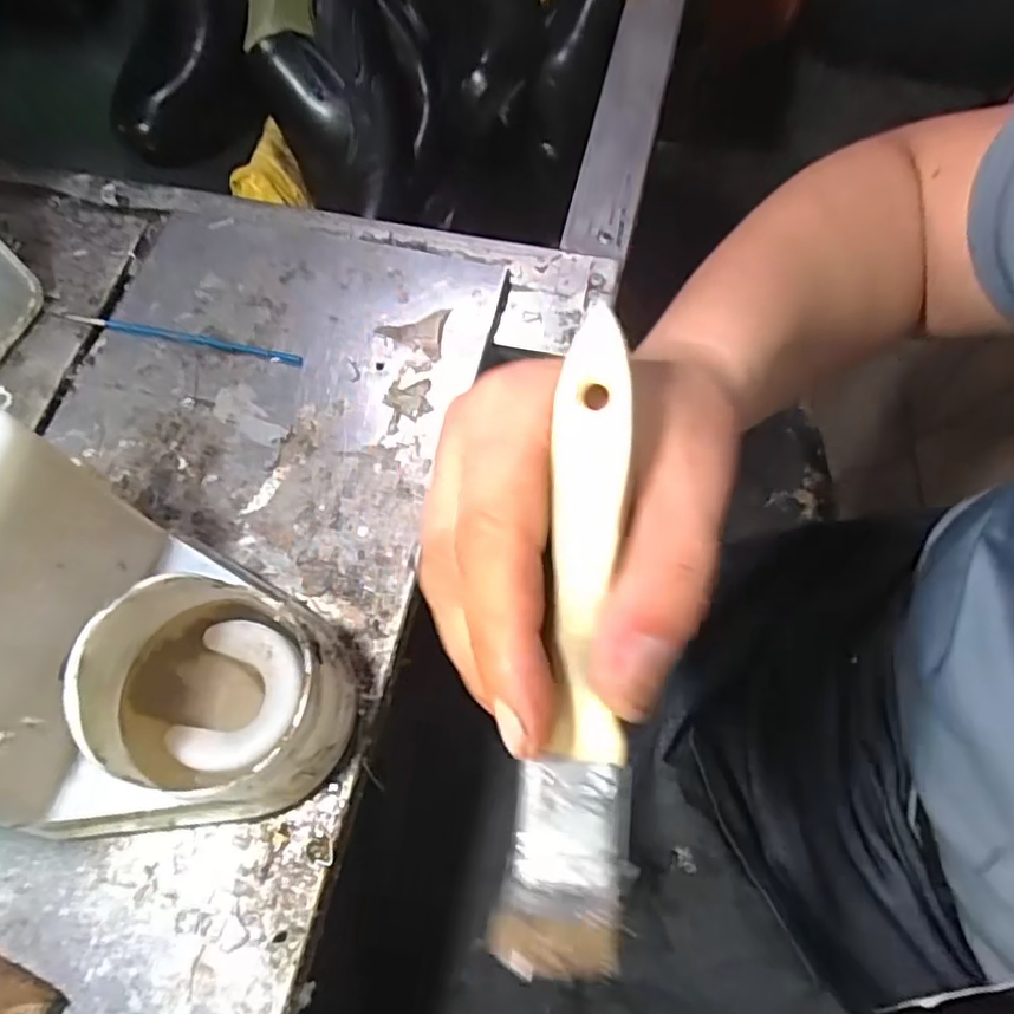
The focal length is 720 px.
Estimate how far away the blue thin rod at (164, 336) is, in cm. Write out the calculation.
Opposite edges: (52, 313), (303, 361)
True size across the line of sight ≈ 15.4 cm
Size in the image = √((303 - 52)² + (361 - 313)²) = 256 px
Depth = focal length × true size / size in the image = 720 × 15.4 / 256 = 43.3 cm
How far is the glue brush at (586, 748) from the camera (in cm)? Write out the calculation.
Opposite edges: (603, 303), (548, 980)
True size across the line of sight ≈ 16.0 cm
Size in the image = √((603 - 548)² + (980 - 303)²) = 679 px
Depth = focal length × true size / size in the image = 720 × 16.0 / 679 = 17.0 cm
